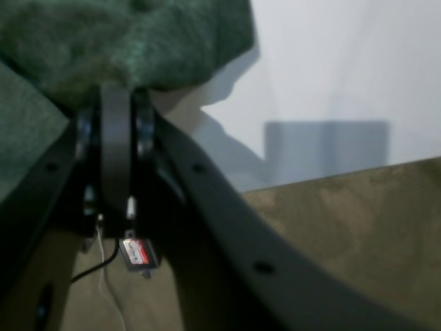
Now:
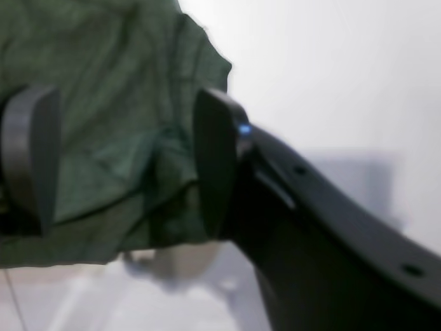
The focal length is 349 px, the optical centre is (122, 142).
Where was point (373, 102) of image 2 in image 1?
out of view
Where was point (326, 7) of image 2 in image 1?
out of view
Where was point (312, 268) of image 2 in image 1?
on the gripper
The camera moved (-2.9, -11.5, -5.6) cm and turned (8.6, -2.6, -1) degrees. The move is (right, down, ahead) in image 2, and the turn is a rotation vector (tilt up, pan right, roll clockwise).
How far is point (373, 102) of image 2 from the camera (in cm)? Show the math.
In image 1: out of view, so can't triangulate
Depth ≈ 16.9 cm
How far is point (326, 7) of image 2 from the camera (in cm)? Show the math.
In image 1: out of view, so can't triangulate
Depth ≈ 16.8 cm
